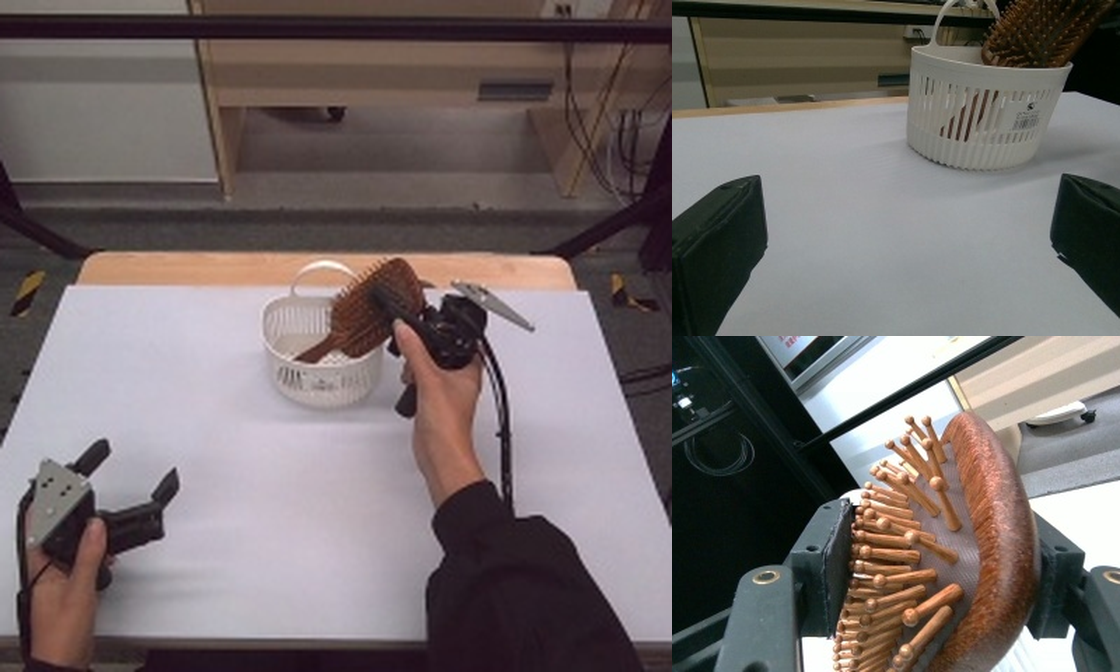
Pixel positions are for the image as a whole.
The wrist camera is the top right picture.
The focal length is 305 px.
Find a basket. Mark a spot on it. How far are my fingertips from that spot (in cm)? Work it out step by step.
Where the fingertips would meet: pixel (901, 188), depth ≈ 11.4 cm
Basket: pixel (985, 110), depth ≈ 26.6 cm
Ahead = object depth − fingertip depth = 26.6 − 11.4 = 15.2 cm
Right of the fingertips ≈ 8.6 cm
Down from the fingertips ≈ -5.7 cm
Straight-line distance = √(ahead² + right² + down²) = √(15.2² + 8.6² + (-5.7)²) = 18.4 cm
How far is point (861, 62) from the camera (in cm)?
149.4
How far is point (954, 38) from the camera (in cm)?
155.4
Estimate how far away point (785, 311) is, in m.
0.16
